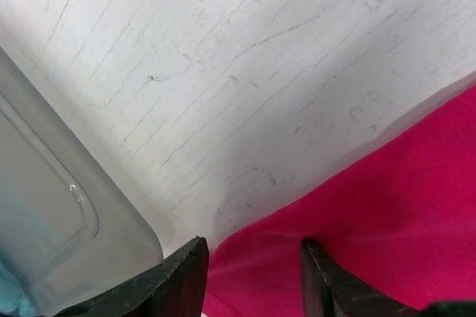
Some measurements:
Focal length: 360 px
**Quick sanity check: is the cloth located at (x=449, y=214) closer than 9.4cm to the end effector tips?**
yes

